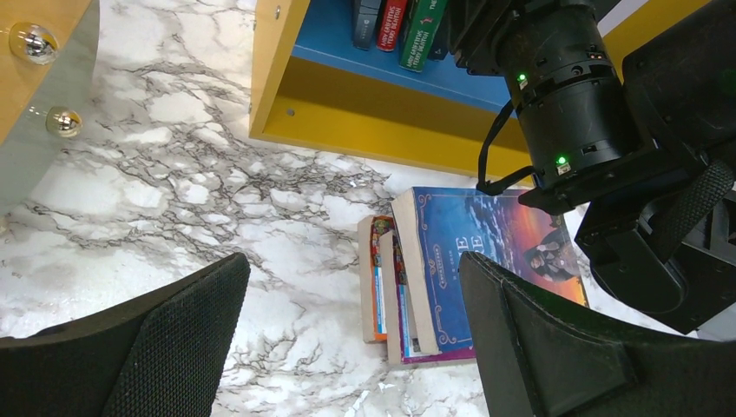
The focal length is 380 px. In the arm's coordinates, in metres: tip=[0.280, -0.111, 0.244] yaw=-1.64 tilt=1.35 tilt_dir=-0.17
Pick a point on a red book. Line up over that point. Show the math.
Red book: at (394, 23)
Spot straight below the gripper: (251, 337)
Offset right in the image ≈ 0.055 m
Offset up in the image ≈ 0.232 m
Image right, in the arm's axes = (cos(yaw), sin(yaw)) = (cos(-1.64), sin(-1.64)) = (-0.069, -0.998)
Image up, in the arm's axes = (-sin(yaw), cos(yaw)) = (0.998, -0.069)
Move = offset right · image right + offset up · image up = 0.055 · (-0.069, -0.998) + 0.232 · (0.998, -0.069) = (0.228, -0.071) m
Target = tip + move = (0.280, -0.111) + (0.228, -0.071) = (0.508, -0.182) m
Length of the move = √(0.228² + (-0.071)²) = 0.239 m
Lined up already (within 0.02 m)? 0.239 ≥ 0.02, so no
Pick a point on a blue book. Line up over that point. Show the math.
Blue book: at (453, 221)
Spot straight below the gripper: (251, 337)
Offset right in the image ≈ 0.155 m
Offset up in the image ≈ 0.101 m
Image right, in the arm's axes = (cos(yaw), sin(yaw)) = (cos(-1.64), sin(-1.64)) = (-0.069, -0.998)
Image up, in the arm's axes = (-sin(yaw), cos(yaw)) = (0.998, -0.069)
Move = offset right · image right + offset up · image up = 0.155 · (-0.069, -0.998) + 0.101 · (0.998, -0.069) = (0.090, -0.162) m
Target = tip + move = (0.280, -0.111) + (0.090, -0.162) = (0.370, -0.273) m
Length of the move = √(0.090² + (-0.162)²) = 0.185 m
Lined up already (within 0.02 m)? 0.185 ≥ 0.02, so no
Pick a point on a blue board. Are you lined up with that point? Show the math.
Blue board: at (323, 47)
Spot straight below the gripper: (251, 337)
Offset right in the image ≈ 0.004 m
Offset up in the image ≈ 0.214 m
Image right, in the arm's axes = (cos(yaw), sin(yaw)) = (cos(-1.64), sin(-1.64)) = (-0.069, -0.998)
Image up, in the arm's axes = (-sin(yaw), cos(yaw)) = (0.998, -0.069)
Move = offset right · image right + offset up · image up = 0.004 · (-0.069, -0.998) + 0.214 · (0.998, -0.069) = (0.213, -0.019) m
Target = tip + move = (0.280, -0.111) + (0.213, -0.019) = (0.493, -0.130) m
Length of the move = √(0.213² + (-0.019)²) = 0.214 m
Lined up (within 0.02 m)? 0.214 ≥ 0.02, so no
